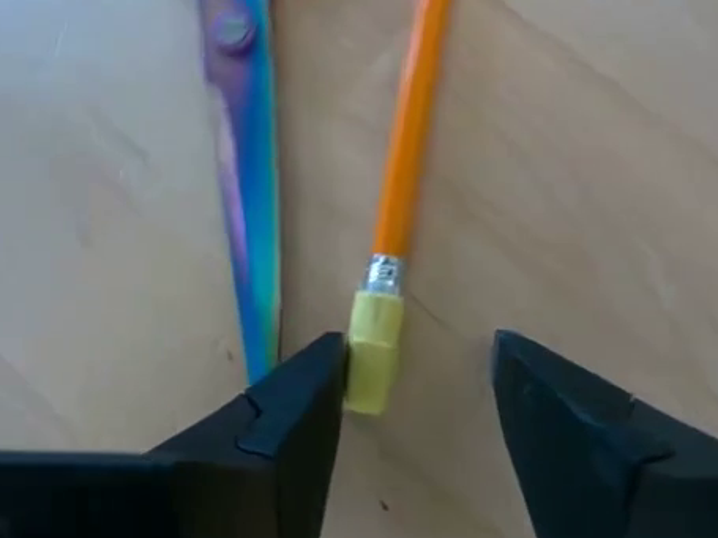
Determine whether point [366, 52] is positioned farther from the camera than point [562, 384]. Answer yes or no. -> yes
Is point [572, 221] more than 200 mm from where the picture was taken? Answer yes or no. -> no
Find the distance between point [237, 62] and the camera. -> around 120 mm
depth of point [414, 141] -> around 115 mm
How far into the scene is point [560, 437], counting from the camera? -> around 76 mm
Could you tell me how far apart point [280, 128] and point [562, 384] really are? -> around 85 mm
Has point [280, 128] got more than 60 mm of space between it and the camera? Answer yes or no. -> yes
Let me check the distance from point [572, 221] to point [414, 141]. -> around 40 mm
